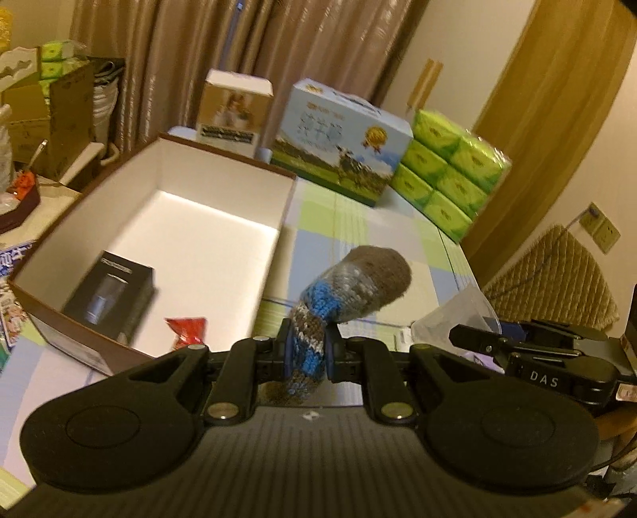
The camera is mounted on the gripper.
From where the picture was taken, the black carton at (109,297) is about 0.27m away.
From where the picture was taken, the open box at (167,223) is about 0.44m away.
From where the picture was taken, the point at (236,44) is about 1.11m away.
From where the picture was taken, the point at (393,24) is about 1.08m away.
From where the picture was taken, the point at (455,205) is about 0.68m away.
From where the picture was taken, the point at (455,116) is about 0.75m away.
Between the black carton at (109,297) and the open box at (167,223), the distance is 0.19m.
The camera is separated from the point at (436,86) by 0.87m.
